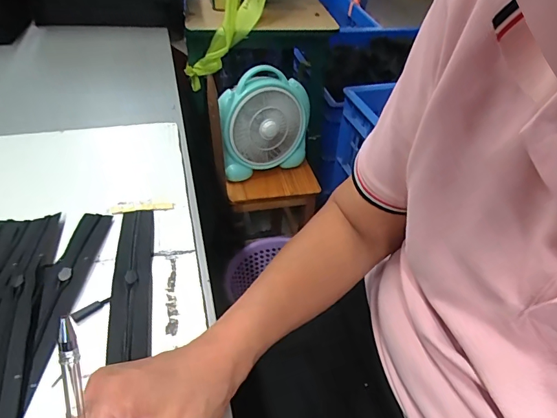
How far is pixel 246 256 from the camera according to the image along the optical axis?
40.19 inches

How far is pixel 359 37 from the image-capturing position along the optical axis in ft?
5.057

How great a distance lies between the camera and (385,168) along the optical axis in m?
0.326

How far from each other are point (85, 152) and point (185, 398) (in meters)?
0.439

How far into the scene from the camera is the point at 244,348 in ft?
0.910

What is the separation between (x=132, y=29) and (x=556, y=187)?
2.785 ft

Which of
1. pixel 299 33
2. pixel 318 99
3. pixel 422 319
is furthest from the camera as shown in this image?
pixel 318 99

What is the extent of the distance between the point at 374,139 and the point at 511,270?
0.484ft

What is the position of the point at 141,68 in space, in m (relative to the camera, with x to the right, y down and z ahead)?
(-0.272, -0.279, 0.804)

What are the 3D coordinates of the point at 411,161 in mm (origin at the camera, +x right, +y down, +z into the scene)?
(89, -32, 276)

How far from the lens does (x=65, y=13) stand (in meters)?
0.844

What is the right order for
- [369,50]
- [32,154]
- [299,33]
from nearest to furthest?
1. [32,154]
2. [299,33]
3. [369,50]

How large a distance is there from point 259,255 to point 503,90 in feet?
2.813

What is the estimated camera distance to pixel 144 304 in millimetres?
348

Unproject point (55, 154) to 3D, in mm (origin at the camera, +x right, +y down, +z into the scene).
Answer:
(-305, -74, 553)

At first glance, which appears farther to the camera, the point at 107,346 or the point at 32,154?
the point at 32,154

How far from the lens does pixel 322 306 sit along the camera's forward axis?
36.3 cm

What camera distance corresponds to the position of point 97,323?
0.334m

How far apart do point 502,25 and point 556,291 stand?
13.9 centimetres

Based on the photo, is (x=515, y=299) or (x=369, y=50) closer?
(x=515, y=299)

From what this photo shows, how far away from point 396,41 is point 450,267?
1.496m

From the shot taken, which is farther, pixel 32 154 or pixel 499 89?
pixel 32 154

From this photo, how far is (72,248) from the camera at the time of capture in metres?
0.384
